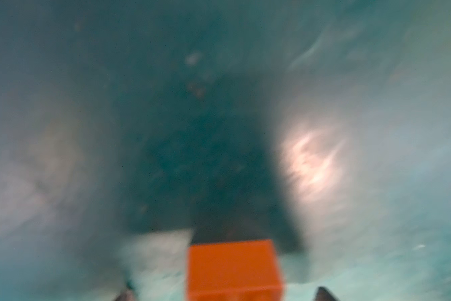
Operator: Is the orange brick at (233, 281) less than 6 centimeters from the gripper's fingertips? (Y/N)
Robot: Y
